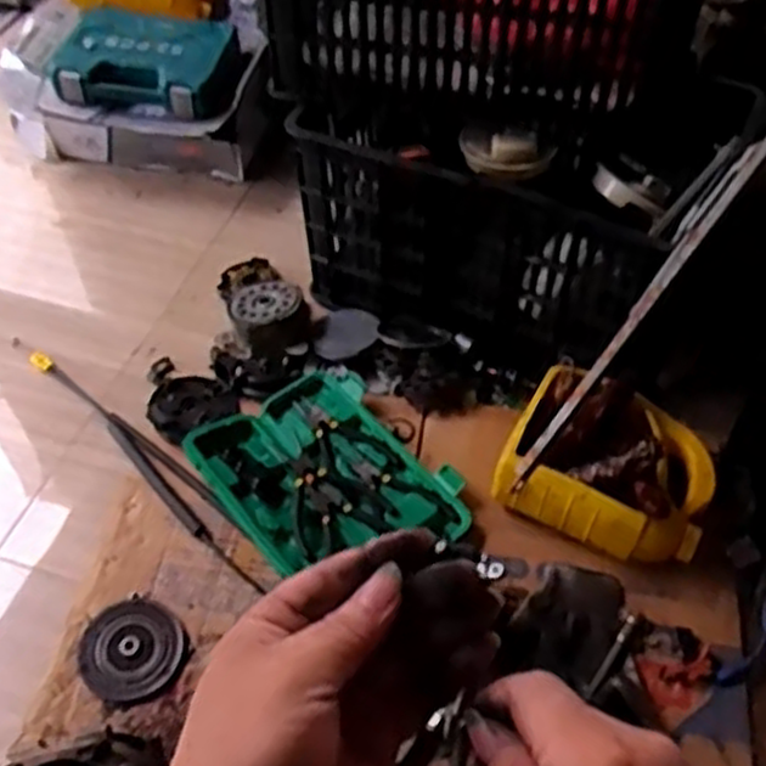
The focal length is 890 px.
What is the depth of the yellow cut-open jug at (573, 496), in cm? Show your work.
Opposite edges: (504, 444), (702, 531)
True size ≈ 24.0 cm
Apparent size = √((702 - 504)² + (531 - 444)²) = 216 px
Depth = focal length × true size / apparent size = 890 × 24.0 / 216 = 98.9 cm
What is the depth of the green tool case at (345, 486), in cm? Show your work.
Opposite edges: (268, 561), (457, 471)
True size ≈ 24.4 cm
Apparent size = √((457 - 268)² + (561 - 471)²) = 209 px
Depth = focal length × true size / apparent size = 890 × 24.4 / 209 = 103.9 cm
